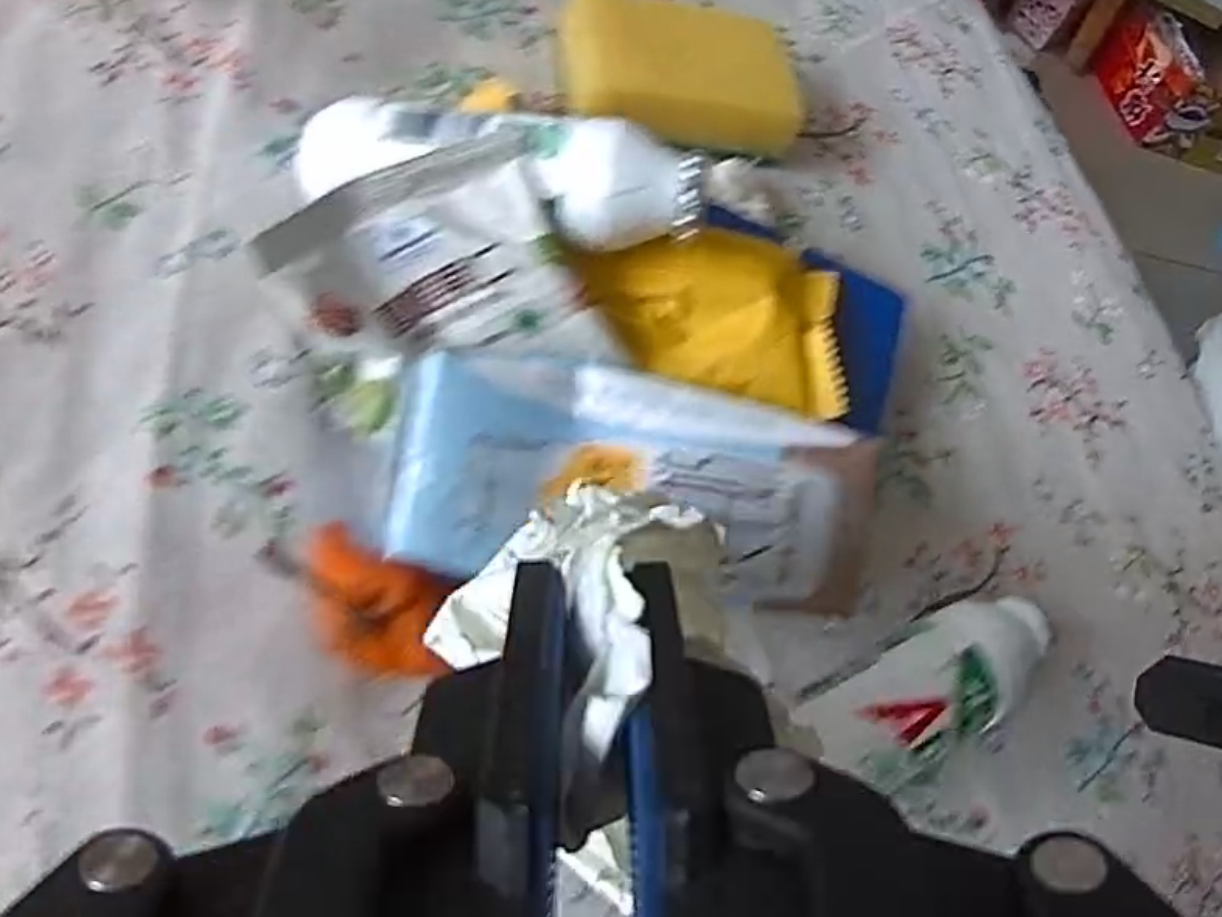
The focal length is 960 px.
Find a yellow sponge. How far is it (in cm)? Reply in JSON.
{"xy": [698, 75], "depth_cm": 33.5}
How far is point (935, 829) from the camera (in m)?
0.235
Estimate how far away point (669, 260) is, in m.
0.274
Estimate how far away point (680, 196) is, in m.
0.255
